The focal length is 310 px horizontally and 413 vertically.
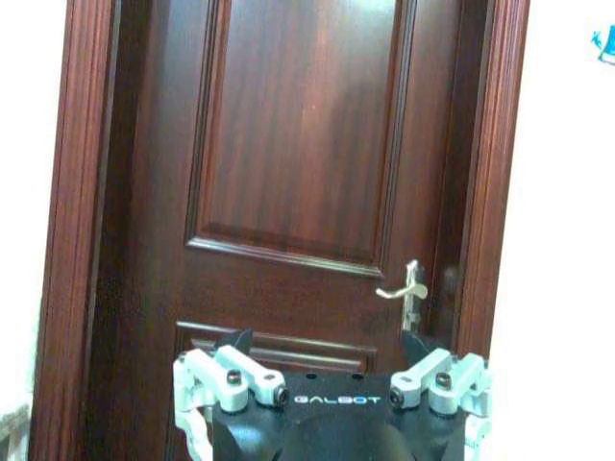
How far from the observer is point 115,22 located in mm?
531

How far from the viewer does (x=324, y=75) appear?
682mm

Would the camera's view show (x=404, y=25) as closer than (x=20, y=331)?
No

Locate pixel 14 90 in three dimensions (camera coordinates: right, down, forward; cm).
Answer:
(-50.7, -18.1, 52.1)

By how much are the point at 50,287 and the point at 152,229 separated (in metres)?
0.18

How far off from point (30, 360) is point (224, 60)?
1.760 feet

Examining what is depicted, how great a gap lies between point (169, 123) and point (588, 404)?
99.8cm

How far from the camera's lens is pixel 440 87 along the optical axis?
2.342 feet

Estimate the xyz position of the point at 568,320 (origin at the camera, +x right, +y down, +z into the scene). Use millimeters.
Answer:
(543, 139, 662)

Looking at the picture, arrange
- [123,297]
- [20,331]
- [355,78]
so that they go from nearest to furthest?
[20,331], [123,297], [355,78]

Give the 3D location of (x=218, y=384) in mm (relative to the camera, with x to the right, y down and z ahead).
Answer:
(-40, 48, 131)

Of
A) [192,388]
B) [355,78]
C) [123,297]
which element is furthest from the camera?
[355,78]

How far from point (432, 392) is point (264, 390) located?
0.07 m

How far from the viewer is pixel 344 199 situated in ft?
2.27

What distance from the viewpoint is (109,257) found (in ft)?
1.87

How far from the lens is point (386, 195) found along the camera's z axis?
2.309 ft

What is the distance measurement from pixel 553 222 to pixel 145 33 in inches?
34.83

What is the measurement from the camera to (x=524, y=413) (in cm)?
65.2

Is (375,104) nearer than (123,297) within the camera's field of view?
No

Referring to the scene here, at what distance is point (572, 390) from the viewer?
0.67m

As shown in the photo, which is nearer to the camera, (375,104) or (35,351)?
(35,351)

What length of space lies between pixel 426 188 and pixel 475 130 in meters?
0.14

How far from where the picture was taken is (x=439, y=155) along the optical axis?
2.350 ft
